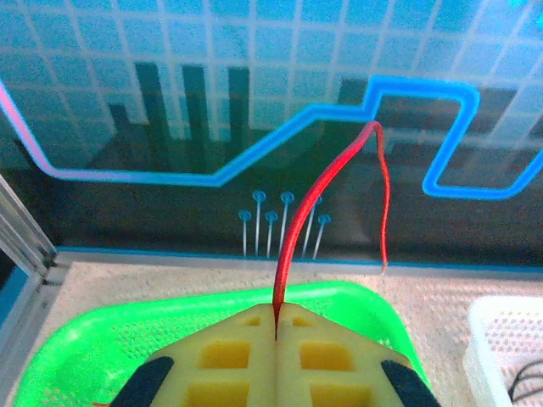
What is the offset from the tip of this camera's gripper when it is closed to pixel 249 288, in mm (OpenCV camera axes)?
(-32, 89, 383)

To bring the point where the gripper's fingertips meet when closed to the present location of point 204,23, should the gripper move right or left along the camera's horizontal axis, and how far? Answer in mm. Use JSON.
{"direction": "left", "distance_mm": 58}

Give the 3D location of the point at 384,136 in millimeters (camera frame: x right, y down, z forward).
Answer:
(124, -72, 360)

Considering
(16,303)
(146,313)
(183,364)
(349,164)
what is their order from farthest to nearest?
(16,303), (349,164), (146,313), (183,364)

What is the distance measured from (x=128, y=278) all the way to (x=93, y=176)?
158mm

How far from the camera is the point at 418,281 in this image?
50.2cm

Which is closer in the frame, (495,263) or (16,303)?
(16,303)

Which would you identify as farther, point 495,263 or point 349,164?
point 495,263

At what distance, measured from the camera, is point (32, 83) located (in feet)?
1.042

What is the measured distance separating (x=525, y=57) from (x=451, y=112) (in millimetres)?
72

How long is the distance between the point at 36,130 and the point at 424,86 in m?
0.409

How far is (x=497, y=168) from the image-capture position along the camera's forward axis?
392 millimetres

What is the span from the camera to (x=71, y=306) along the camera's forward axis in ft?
1.456

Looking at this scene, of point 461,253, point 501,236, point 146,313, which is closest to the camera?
point 146,313

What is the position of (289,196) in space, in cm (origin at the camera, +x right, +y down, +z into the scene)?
(2.4, -0.9, 43.0)

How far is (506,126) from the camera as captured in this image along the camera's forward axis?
349 mm

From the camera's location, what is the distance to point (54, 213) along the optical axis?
0.462 meters

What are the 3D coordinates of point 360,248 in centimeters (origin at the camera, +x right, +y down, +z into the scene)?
(13.8, 7.0, 51.3)

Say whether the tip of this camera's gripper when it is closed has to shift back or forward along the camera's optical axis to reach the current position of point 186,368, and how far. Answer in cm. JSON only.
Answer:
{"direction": "back", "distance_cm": 3.3}

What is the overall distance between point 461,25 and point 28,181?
1.662 ft

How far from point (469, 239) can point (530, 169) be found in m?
0.142

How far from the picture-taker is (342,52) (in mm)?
295

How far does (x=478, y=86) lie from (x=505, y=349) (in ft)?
1.072

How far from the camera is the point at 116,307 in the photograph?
34.5 cm

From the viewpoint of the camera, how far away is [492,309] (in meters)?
0.363

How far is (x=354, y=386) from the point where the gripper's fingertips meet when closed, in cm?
3.8

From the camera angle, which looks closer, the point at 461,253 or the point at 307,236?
the point at 307,236
